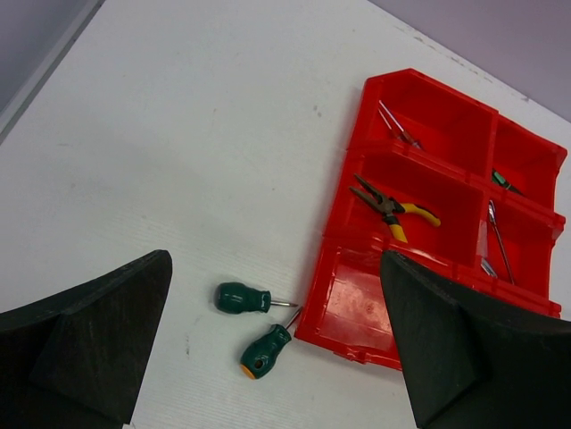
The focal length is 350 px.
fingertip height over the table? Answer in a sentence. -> The tool tip's height over the table is 254 millimeters.
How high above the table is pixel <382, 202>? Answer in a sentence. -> Relative to the table, the height of pixel <382, 202> is 43 millimeters.
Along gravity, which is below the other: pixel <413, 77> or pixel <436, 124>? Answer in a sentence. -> Of pixel <413, 77> and pixel <436, 124>, pixel <436, 124> is lower.
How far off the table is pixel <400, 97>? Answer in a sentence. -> Measured up from the table, pixel <400, 97> is at 30 millimeters.
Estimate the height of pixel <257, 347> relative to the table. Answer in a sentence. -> Relative to the table, the height of pixel <257, 347> is 27 millimeters.
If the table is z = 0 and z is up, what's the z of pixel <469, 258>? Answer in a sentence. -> Relative to the table, the height of pixel <469, 258> is 75 millimeters.
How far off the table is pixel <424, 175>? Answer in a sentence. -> Relative to the table, the height of pixel <424, 175> is 60 millimeters.
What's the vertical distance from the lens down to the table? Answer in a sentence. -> The camera is 398 millimeters above the table.
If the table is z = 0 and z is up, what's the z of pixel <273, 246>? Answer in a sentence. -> Pixel <273, 246> is 0 millimeters above the table.
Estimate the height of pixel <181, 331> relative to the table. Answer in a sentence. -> Measured up from the table, pixel <181, 331> is at 0 millimeters.
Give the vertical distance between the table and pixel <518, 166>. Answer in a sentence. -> Pixel <518, 166> is 16 millimeters above the table.
